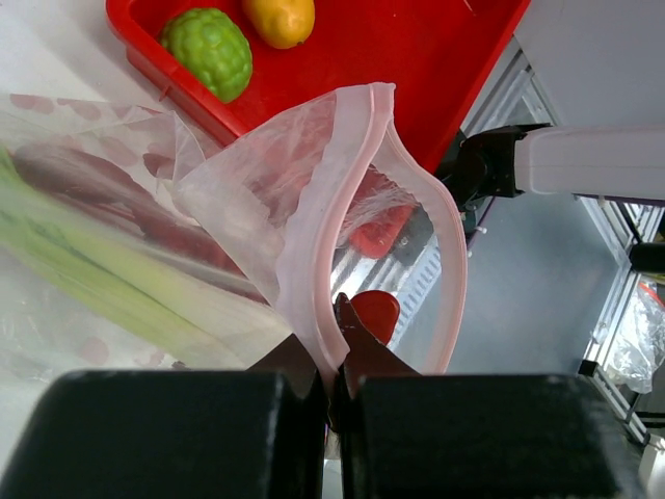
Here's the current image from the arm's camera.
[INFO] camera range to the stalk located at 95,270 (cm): 30.2
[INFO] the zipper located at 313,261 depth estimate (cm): 9.4
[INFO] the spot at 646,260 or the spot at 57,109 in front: spot at 57,109
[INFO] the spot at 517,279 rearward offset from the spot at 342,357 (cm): 52.7
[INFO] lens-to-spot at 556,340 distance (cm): 67.4
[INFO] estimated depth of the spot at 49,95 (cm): 30.5
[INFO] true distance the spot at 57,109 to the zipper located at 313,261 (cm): 31.7
